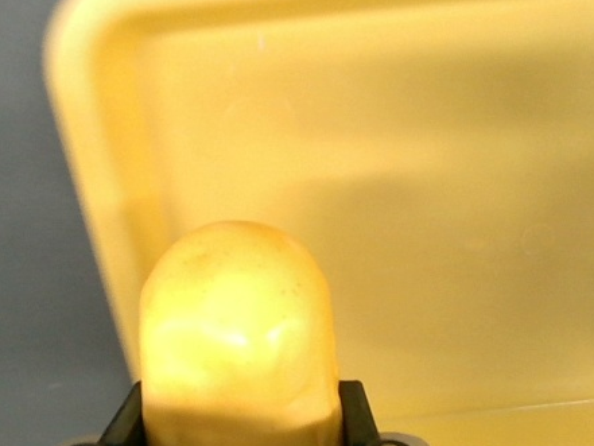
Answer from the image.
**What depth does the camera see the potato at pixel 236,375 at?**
It's 12.7 centimetres away.

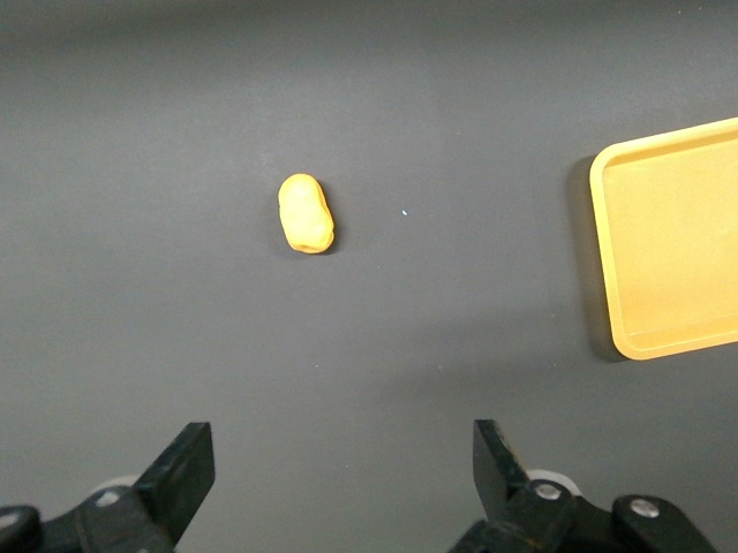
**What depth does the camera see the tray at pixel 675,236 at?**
It's 54.4 centimetres away.

